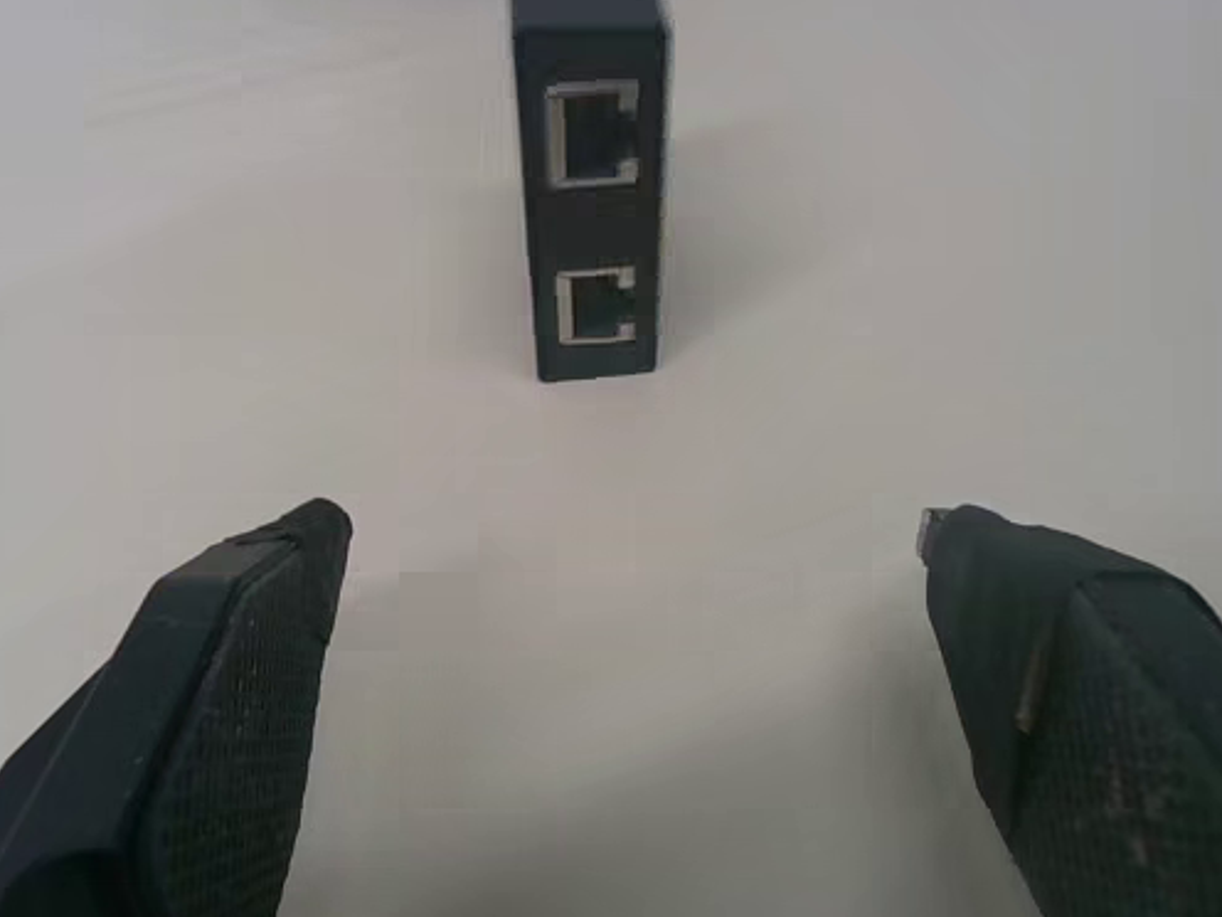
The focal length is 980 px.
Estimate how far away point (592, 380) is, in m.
0.157
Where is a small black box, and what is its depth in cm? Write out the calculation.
Location: (592, 35)
Edges: (521, 137), (663, 129)
Apparent span = sqrt((663 - 521)^2 + (137 - 129)^2) = 142 px
True span ≈ 1.9 cm
Depth = focal length * true span / apparent span = 980 * 1.9 / 142 = 13.1 cm
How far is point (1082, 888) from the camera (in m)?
0.070
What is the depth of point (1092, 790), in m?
0.069
